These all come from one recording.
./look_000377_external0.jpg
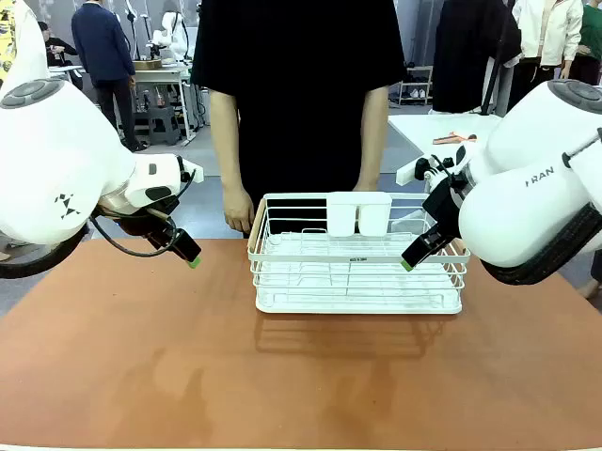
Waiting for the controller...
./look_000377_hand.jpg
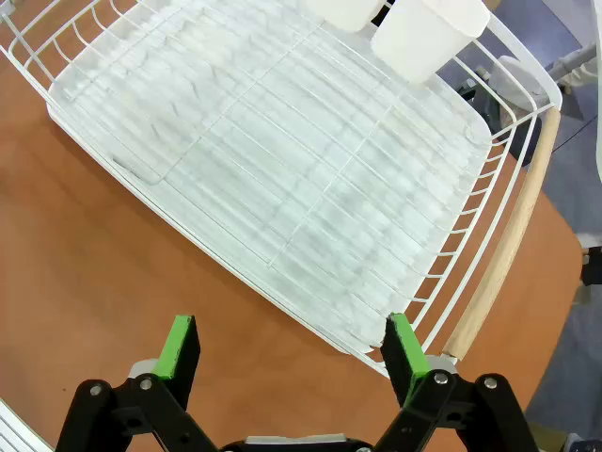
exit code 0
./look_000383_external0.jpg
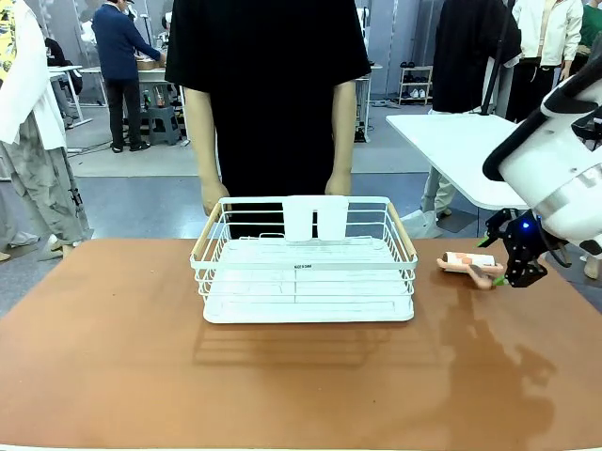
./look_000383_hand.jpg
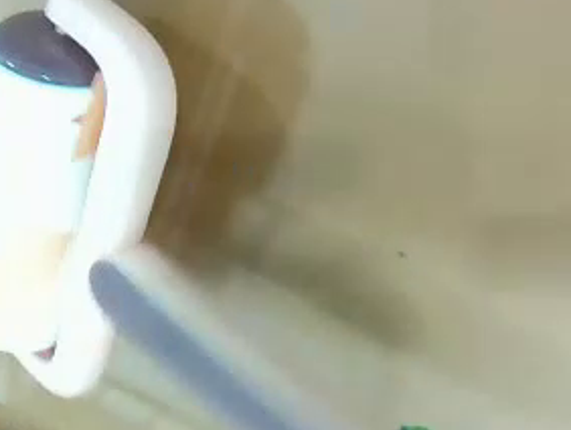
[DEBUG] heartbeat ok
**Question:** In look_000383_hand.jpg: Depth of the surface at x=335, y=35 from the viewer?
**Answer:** 18.1 centimeters

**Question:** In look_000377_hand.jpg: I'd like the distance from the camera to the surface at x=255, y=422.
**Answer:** 27.6 centimeters

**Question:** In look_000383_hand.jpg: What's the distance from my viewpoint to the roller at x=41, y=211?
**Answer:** 19.6 centimeters

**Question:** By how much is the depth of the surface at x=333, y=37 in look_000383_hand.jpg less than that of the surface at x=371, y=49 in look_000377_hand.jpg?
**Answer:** 16.2 centimeters

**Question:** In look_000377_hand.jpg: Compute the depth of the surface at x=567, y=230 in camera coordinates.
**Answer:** 37.5 centimeters

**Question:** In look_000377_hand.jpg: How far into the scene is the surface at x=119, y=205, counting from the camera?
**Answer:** 27.7 centimeters

